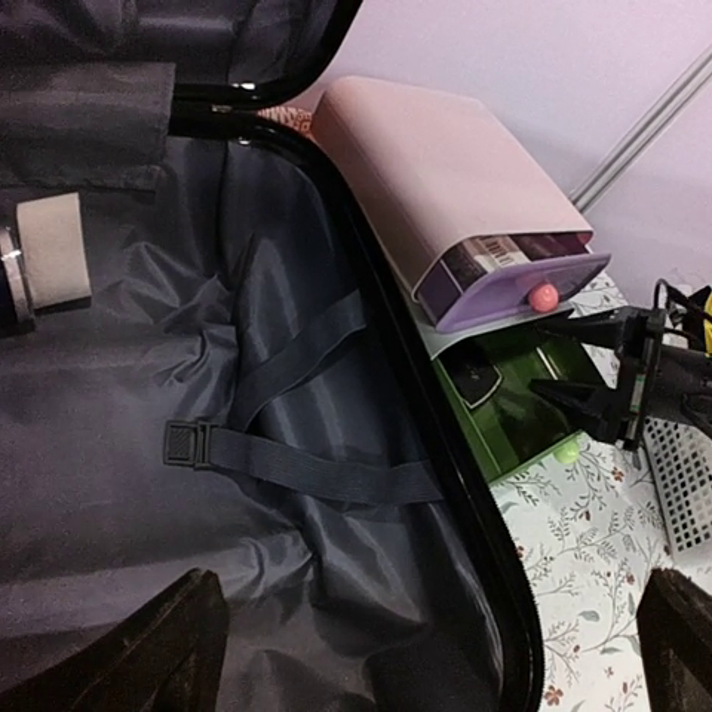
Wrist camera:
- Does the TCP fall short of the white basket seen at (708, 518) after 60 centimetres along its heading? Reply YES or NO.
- NO.
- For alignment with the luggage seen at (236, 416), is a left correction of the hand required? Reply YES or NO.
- YES.
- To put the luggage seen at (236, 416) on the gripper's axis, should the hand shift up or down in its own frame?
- Down.
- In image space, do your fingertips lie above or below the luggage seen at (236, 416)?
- Below.
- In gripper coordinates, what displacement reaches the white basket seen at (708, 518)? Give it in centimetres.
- Right by 27.2 centimetres, down by 24.8 centimetres, forward by 25.5 centimetres.
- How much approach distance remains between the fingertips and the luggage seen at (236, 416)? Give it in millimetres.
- About 176 millimetres.
